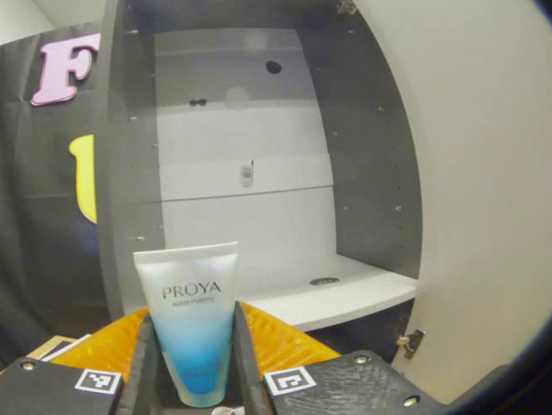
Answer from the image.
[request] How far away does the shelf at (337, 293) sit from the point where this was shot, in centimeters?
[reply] About 37.8 cm.
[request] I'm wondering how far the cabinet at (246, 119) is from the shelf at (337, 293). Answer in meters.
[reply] The distance is about 0.431 m.
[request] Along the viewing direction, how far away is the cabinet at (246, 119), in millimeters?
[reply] About 560 mm.
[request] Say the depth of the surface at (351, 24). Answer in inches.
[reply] 14.6 in.
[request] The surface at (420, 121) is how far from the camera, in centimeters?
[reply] Roughly 30.5 cm.
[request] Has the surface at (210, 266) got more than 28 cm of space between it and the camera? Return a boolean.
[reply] False
